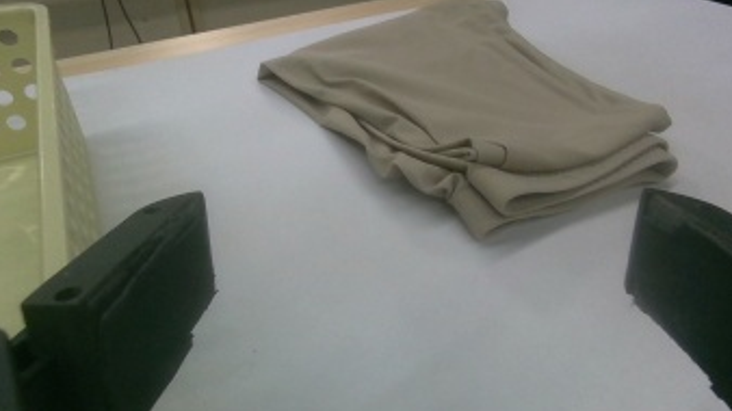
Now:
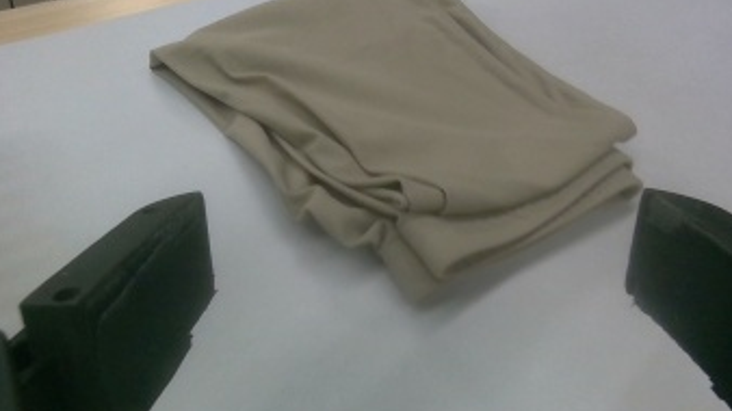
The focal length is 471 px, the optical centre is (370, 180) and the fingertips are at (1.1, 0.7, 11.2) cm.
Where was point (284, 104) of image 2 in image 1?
[369, 99]
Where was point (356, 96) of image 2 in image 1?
[427, 95]
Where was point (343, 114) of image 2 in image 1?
[418, 104]
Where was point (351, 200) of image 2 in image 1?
[428, 159]
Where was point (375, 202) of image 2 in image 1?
[448, 158]
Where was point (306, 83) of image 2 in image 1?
[387, 85]
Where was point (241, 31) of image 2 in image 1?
[332, 50]
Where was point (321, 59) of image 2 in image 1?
[398, 69]
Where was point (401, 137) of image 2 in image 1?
[467, 122]
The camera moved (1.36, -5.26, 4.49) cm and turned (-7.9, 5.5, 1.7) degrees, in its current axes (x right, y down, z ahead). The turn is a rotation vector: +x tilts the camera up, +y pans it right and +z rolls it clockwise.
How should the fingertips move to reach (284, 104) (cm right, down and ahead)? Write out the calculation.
In image 1: (369, 99)
Lens distortion: small
Without the rotation = (369, 99) rotated by (7.9, -5.5, -1.7) degrees = (319, 30)
Shift in y = 30 - 104 = -74 px
Pixels from centre = 30 - 180 = -150 px
Depth = (focal length · move down - pixels from centre · move ahead) / shift = (471 · (-5.26) - (-150) · 4.49) / (-74) = (-2477.46 - (-673.5)) / (-74) = -1803.96 / (-74) = 24.4 cm
Right of the camera = (x - centre x) · depth / focal length = (284 - 370) · 24.4 / 471 = -4.5 cm
Down from the camera = (y - centre y) · depth / focal length = (104 - 180) · 24.4 / 471 = -3.9 cm
From the fingertips = (right, down, depth) - fingertips = (-4.5, -3.9, 24.4) - (1.1, 0.7, 11.2) = (-5.6, -4.6, 13.2) cm
Would closing now pinch that exact spot? no
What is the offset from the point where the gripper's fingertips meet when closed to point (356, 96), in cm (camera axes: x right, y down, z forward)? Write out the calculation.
In image 1: (427, 95)
Lens distortion: small
Without the rotation = (427, 95) rotated by (7.9, -5.5, -1.7) degrees = (379, 26)
Shift in y = 26 - 96 = -70 px
Pixels from centre = 26 - 180 = -154 px
Depth = (focal length · move down - pixels from centre · move ahead) / shift = (471 · (-5.26) - (-154) · 4.49) / (-70) = (-2477.46 - (-691.46)) / (-70) = -1786 / (-70) = 25.5 cm
Right of the camera = (x - centre x) · depth / focal length = (356 - 370) · 25.5 / 471 = -0.8 cm
Down from the camera = (y - centre y) · depth / focal length = (96 - 180) · 25.5 / 471 = -4.5 cm
From the fingertips = (right, down, depth) - fingertips = (-0.8, -4.5, 25.5) - (1.1, 0.7, 11.2) = (-1.9, -5.2, 14.3) cm
Would closing now pinch that exact spot? no
